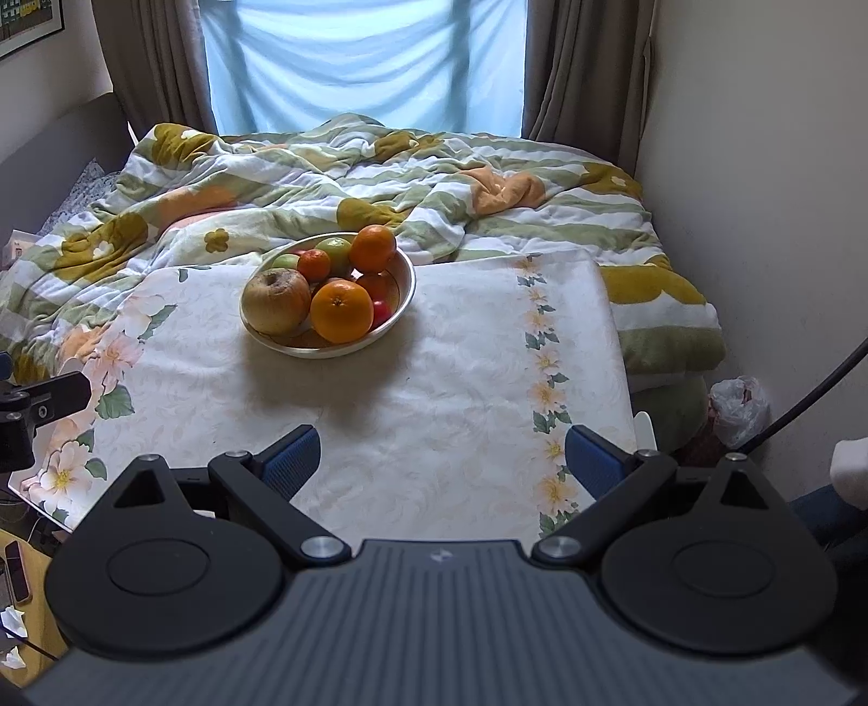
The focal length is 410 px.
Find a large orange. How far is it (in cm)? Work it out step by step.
Pixel: (342, 307)
Edge pixels: (341, 279), (341, 342)
Size in pixels = 342 - 279 = 63 px
Real size ≈ 5.6 cm
Depth = focal length * real size / size in pixels = 410 * 5.6 / 63 = 36.4 cm
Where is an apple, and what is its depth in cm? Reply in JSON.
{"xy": [275, 297], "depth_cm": 35.4}
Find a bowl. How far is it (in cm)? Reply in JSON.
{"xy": [302, 344], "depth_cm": 39.5}
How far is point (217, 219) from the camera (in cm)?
83.7
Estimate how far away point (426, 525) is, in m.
0.287
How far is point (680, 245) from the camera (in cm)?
98.8
